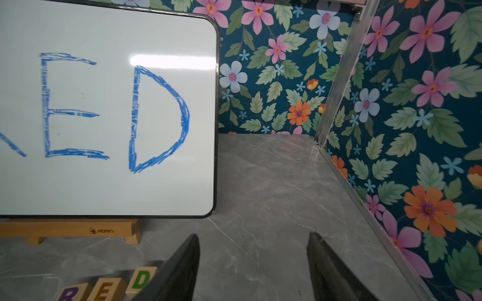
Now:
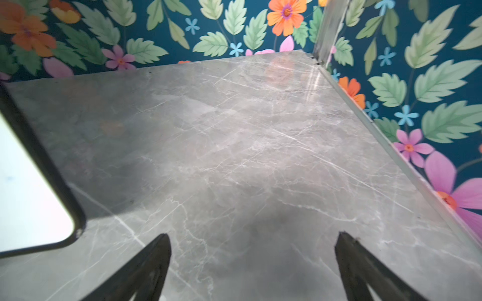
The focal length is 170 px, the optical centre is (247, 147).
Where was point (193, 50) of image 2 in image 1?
[240, 126]
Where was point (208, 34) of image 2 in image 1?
[251, 119]
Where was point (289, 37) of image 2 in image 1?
[299, 126]
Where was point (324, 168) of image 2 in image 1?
[318, 208]
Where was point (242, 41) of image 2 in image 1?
[270, 125]
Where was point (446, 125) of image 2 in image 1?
[388, 194]
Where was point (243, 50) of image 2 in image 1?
[270, 130]
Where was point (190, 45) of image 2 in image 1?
[239, 124]
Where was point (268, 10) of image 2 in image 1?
[288, 111]
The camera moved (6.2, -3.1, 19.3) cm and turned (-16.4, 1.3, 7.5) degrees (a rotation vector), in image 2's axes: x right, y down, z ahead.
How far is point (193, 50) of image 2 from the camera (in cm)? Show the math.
Match in image 1: (240, 126)
Lens distortion: small, but non-square pixels can throw off triangulation
Depth ≈ 38.3 cm
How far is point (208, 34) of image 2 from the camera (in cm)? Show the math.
Match in image 1: (251, 119)
Lens distortion: small, but non-square pixels can throw off triangulation
Depth ≈ 37.0 cm
